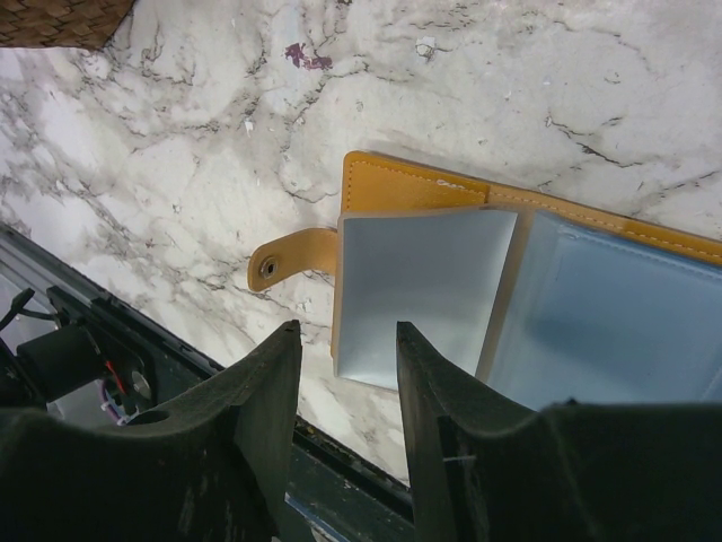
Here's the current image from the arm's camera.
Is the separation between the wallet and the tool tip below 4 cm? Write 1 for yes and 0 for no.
0

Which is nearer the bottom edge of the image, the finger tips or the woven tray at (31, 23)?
The finger tips.

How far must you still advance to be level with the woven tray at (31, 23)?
Roughly 16.5 cm.

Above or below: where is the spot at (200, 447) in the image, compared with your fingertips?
Below.

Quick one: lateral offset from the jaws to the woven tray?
16.6 cm left.

